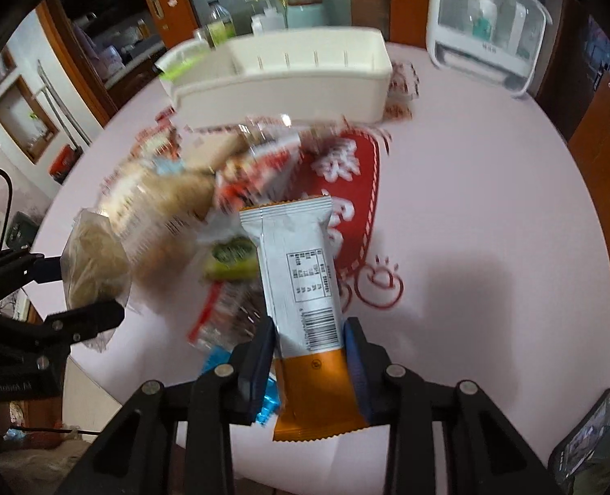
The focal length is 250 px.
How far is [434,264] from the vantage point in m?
0.201

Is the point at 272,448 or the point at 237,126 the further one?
the point at 237,126

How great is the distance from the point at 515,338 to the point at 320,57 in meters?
0.539

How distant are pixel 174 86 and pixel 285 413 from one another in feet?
1.366

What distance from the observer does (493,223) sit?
211 mm

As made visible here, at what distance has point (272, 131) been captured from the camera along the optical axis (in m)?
0.277

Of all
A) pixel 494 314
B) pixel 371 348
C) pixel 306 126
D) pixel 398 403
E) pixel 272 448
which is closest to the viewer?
pixel 398 403

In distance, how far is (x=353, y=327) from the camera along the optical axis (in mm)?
101

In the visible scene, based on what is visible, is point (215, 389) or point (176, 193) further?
point (176, 193)

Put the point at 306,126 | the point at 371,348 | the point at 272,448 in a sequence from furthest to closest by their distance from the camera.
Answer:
1. the point at 306,126
2. the point at 272,448
3. the point at 371,348

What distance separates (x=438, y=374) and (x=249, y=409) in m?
0.166

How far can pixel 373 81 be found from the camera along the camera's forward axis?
0.222 metres

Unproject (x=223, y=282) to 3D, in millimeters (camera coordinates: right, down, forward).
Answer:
(-72, 30, 212)

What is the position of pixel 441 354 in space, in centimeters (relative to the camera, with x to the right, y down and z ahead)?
(11.1, 8.6, 16.6)

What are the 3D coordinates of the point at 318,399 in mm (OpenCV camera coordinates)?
(6, 67, 95)

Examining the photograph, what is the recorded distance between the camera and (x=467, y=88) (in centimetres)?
34.3

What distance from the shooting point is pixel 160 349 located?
194mm

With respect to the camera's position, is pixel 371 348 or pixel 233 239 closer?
pixel 371 348

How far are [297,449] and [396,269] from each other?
0.172 meters

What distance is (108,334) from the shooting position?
3.74 inches

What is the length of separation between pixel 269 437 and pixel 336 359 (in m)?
0.121

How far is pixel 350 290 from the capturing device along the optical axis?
0.658 ft

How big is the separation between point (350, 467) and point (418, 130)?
380 mm
